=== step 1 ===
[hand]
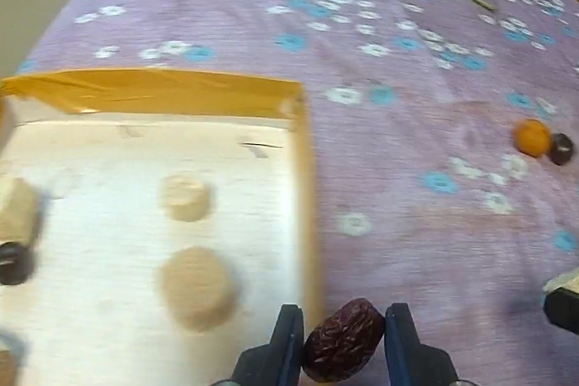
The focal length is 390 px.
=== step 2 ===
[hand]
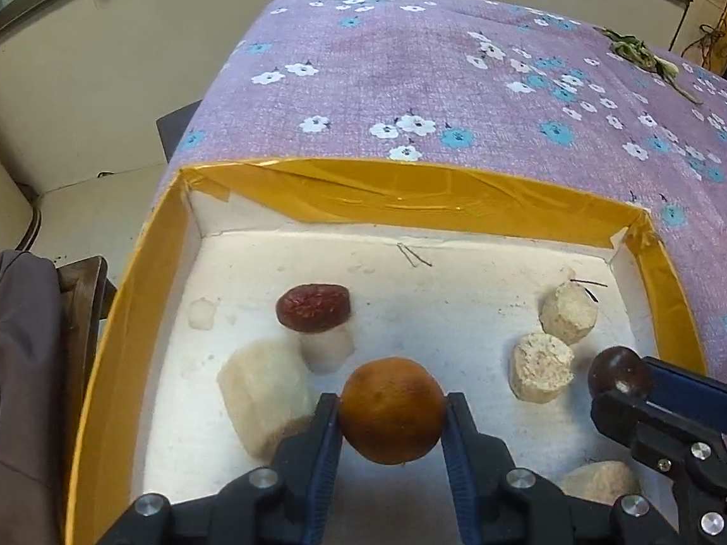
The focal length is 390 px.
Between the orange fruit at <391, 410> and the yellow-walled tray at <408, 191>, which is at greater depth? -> yellow-walled tray
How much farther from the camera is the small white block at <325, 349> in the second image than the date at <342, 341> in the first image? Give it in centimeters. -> 4.1
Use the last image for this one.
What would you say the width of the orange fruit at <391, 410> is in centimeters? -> 3.0
